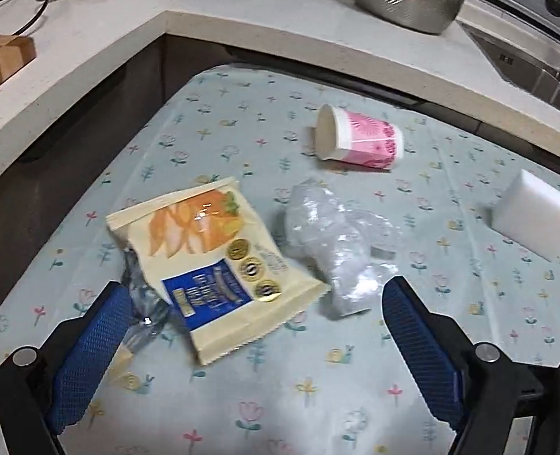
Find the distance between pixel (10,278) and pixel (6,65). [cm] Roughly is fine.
Around 22 centimeters
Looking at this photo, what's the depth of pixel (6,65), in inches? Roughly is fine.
Around 10 inches
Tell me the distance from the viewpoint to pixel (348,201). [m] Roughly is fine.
Around 0.33 meters
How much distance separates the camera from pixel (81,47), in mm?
Around 311 millimeters
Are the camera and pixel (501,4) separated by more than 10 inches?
Yes
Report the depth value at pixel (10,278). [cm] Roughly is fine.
Around 29 centimeters
